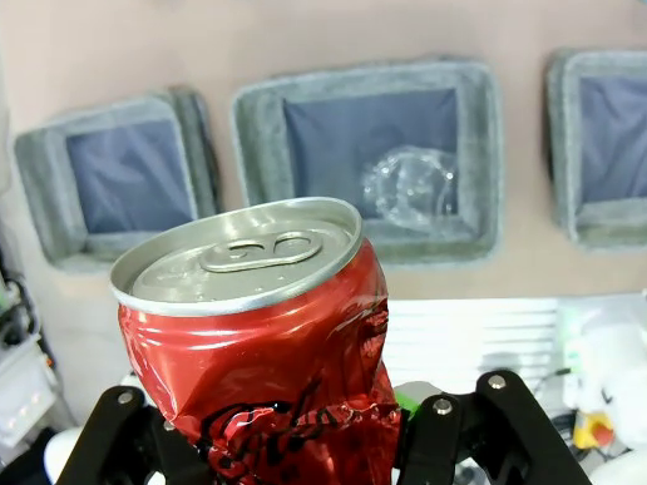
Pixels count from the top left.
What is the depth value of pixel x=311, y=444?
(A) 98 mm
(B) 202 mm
(A)
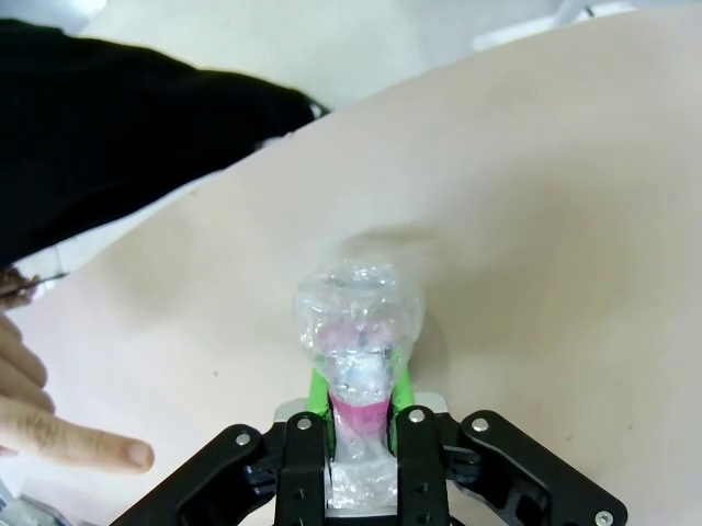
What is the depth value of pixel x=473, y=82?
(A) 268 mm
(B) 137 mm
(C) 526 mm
(B)
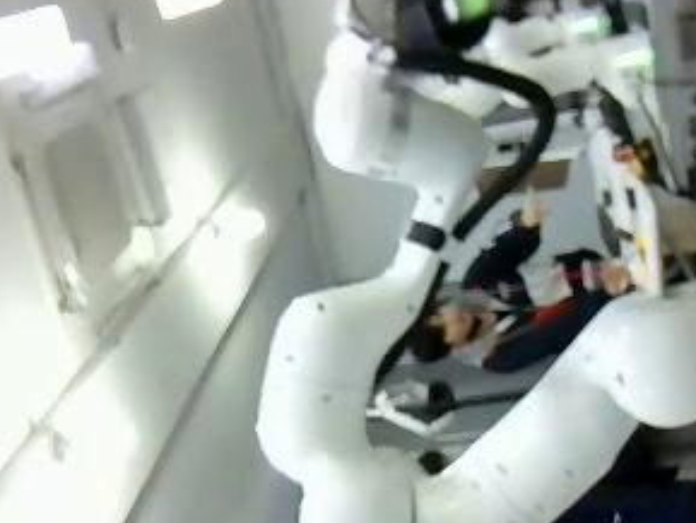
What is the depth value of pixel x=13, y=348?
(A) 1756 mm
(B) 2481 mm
(B)
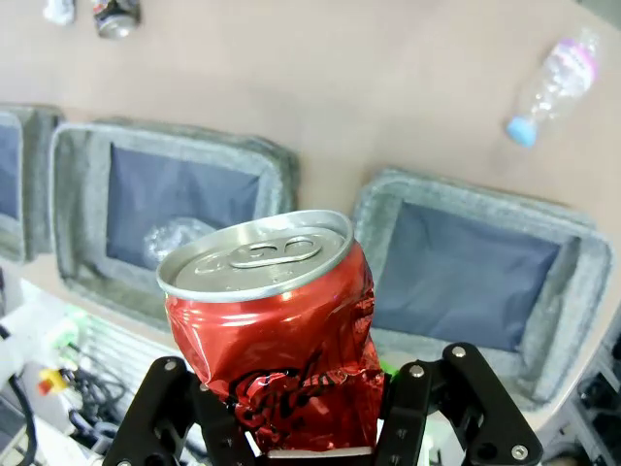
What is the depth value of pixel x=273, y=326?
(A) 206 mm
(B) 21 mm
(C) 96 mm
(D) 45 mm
(C)
